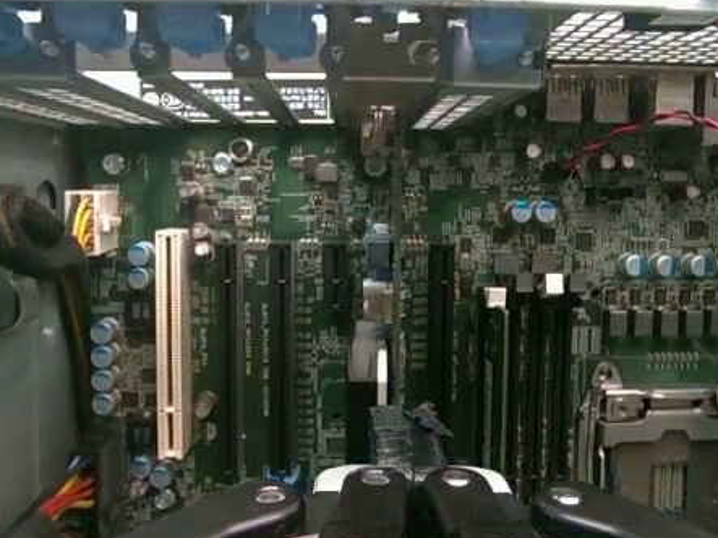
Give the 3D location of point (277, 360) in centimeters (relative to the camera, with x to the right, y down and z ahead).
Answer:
(-3.1, 3.5, 25.2)

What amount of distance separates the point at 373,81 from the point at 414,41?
0.47 inches

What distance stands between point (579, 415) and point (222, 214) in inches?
6.36

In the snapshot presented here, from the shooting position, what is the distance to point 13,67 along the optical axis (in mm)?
135

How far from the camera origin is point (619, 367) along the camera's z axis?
25.6 cm

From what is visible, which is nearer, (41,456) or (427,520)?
(427,520)

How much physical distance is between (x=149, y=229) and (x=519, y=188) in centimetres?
14.4

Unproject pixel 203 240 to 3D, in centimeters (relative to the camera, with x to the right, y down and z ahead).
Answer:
(-5.8, -1.1, 24.0)

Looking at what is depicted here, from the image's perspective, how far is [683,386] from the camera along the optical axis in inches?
10.10

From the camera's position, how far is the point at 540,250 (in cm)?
24.9

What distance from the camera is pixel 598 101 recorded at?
0.230 m

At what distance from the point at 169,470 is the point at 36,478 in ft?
0.153

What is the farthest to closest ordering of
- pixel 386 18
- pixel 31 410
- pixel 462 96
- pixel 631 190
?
pixel 631 190, pixel 31 410, pixel 462 96, pixel 386 18

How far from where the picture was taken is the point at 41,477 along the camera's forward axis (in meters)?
0.230

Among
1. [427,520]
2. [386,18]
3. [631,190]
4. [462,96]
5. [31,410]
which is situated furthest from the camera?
[631,190]

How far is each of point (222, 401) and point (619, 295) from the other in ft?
0.532

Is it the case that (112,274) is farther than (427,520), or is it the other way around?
(112,274)

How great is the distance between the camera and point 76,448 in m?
0.240

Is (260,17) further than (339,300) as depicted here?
No

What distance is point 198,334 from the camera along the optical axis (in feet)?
0.823

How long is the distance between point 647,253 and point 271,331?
0.498 feet

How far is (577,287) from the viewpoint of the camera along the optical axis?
0.770 feet

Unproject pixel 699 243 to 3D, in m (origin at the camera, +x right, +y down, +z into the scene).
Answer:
(0.136, -0.010, 0.251)
